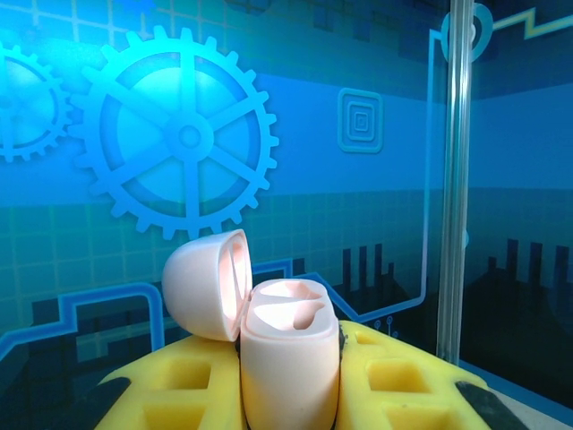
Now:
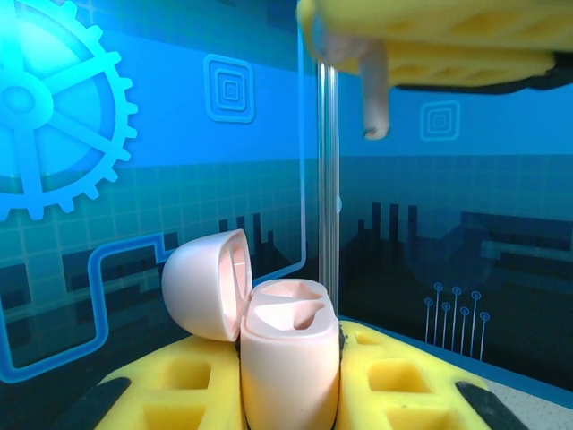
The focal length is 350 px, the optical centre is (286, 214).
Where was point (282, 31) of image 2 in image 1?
[412, 62]
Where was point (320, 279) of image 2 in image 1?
[439, 317]
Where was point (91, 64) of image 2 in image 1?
[245, 103]
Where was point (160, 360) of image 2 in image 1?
on the gripper
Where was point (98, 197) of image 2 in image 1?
[241, 222]
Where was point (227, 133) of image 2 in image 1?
[356, 163]
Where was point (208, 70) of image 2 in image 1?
[341, 103]
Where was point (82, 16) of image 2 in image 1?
[242, 63]
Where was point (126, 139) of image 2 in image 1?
[267, 169]
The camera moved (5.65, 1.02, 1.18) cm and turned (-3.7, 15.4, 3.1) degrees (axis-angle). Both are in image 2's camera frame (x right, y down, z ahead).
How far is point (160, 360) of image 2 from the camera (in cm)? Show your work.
In image 1: it moves with the camera, so can't triangulate
Estimated depth ≈ 7.0 cm
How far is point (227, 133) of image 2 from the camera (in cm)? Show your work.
In image 1: (356, 163)
Lens distortion: small
Without the rotation = (356, 163) rotated by (3.7, -15.4, -3.1) degrees = (258, 139)
Shift in x = 258 - 227 = 31 px
Pixels from centre = 258 - 286 = -28 px
Depth = (focal length × move right - pixels from centre × move ahead) / shift = (350 × 5.65 - (-28) × 1.18) / 31 = (1977.5 - (-33.04)) / 31 = 2010.54 / 31 = 64.9 cm
